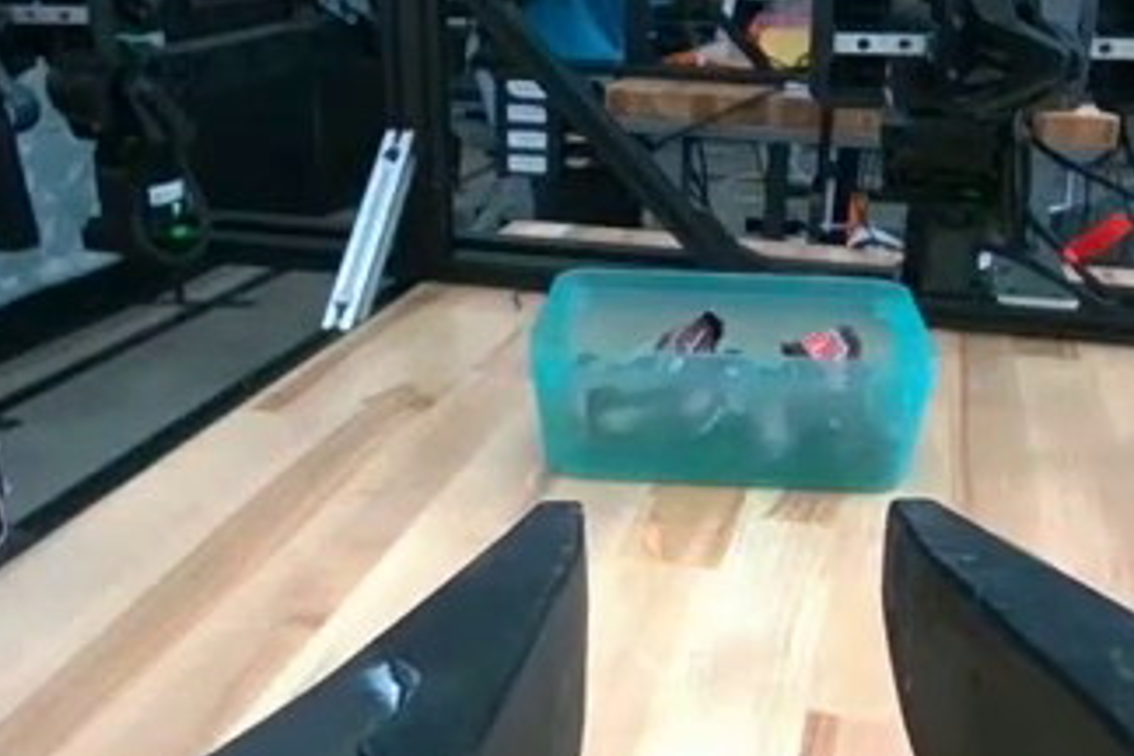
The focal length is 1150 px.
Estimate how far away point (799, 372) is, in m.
0.494
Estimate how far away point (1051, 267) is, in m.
0.744
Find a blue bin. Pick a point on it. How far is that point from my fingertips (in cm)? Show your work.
Where the fingertips would meet: at (767, 563), depth ≈ 10.9 cm
Blue bin: at (743, 414), depth ≈ 50.5 cm
Ahead = object depth - fingertip depth = 50.5 - 10.9 = 39.6 cm
Right of the fingertips ≈ 2.8 cm
Down from the fingertips ≈ 0.2 cm
Straight-line distance = sqrt(ahead^2 + right^2 + down^2) = sqrt(39.6^2 + 2.8^2 + 0.2^2) = 39.7 cm
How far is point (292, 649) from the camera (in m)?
0.401
